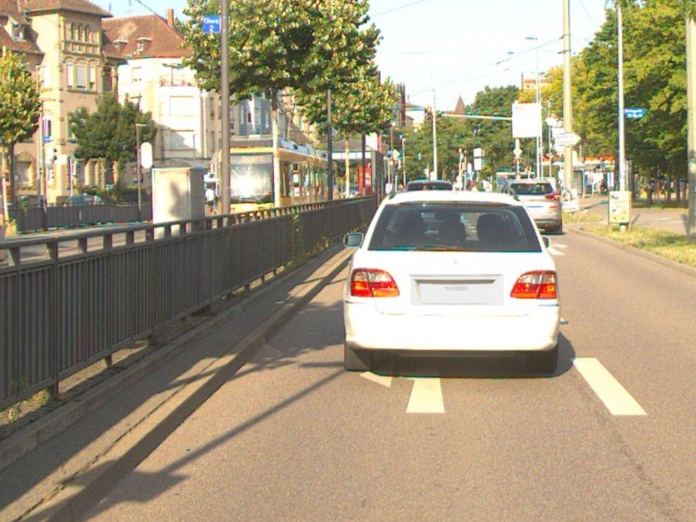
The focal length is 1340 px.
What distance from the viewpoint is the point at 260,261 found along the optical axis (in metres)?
17.7

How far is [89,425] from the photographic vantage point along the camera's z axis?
833 centimetres

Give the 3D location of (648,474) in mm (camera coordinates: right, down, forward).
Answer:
(1670, 1135, 7443)

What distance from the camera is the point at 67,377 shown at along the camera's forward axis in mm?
8577

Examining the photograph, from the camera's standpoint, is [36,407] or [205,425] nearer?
[36,407]

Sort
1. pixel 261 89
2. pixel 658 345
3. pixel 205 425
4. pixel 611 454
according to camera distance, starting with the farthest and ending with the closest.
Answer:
pixel 261 89 → pixel 658 345 → pixel 205 425 → pixel 611 454

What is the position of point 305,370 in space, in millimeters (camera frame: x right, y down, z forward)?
(-362, 880, 11576)

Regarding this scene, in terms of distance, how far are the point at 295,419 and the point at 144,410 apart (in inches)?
42.8

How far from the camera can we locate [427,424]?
29.7 feet

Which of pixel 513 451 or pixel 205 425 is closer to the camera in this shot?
pixel 513 451

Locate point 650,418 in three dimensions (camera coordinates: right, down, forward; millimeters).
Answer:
(2062, 1024, 9097)

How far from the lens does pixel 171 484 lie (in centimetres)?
730

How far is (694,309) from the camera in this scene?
16377mm

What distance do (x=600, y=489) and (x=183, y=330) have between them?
6.14 m

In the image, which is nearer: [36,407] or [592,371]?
[36,407]

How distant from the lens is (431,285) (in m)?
10.2

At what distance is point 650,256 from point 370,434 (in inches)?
767

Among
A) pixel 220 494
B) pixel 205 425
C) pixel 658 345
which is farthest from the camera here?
pixel 658 345

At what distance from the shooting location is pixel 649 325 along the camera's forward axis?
14545 millimetres

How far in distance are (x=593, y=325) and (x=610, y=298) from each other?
11.1 ft

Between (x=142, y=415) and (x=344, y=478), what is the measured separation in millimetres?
1726

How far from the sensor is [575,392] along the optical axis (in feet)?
33.4

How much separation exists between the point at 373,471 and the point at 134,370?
10.2 ft
